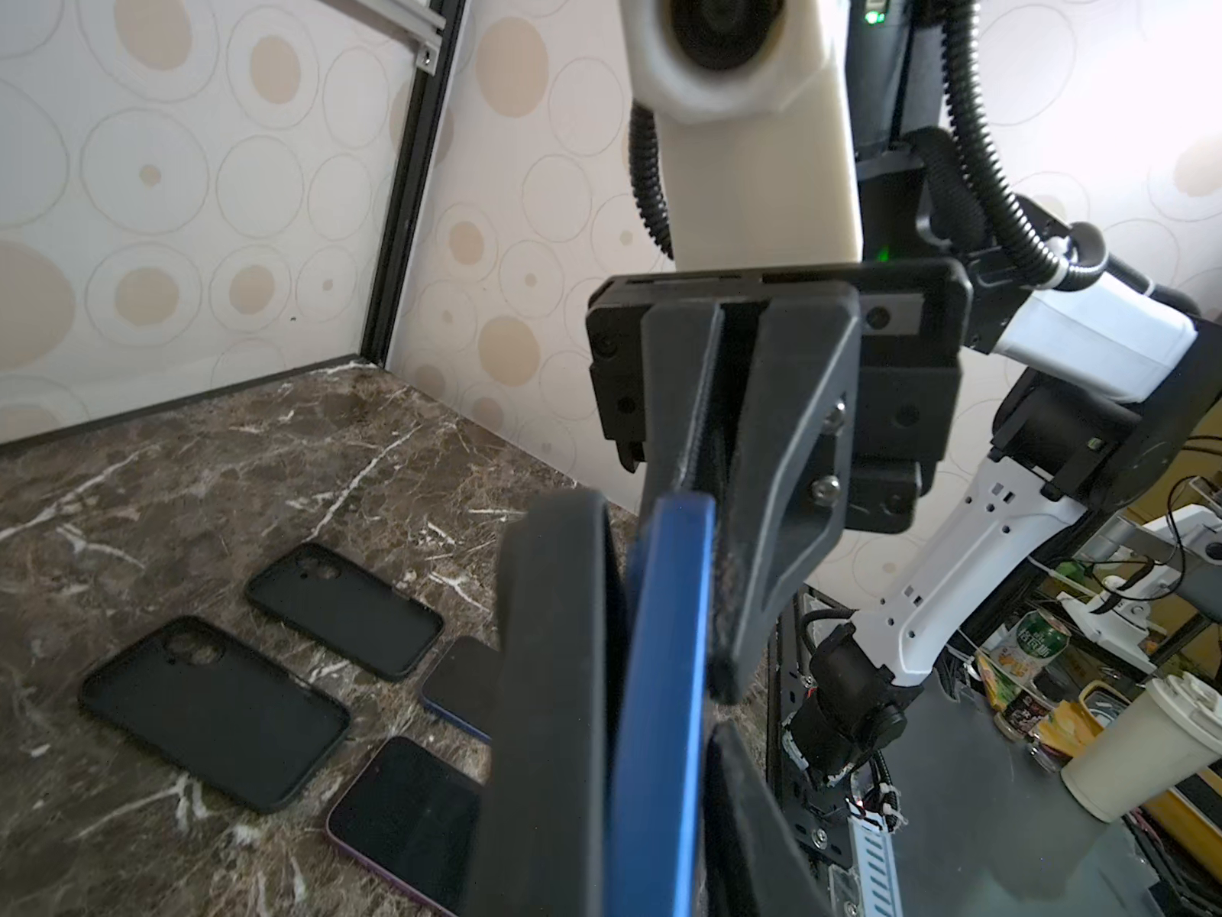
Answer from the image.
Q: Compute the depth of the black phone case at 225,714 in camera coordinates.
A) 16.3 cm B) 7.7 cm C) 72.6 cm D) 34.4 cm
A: D
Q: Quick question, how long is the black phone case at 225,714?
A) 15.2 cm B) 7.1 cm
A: A
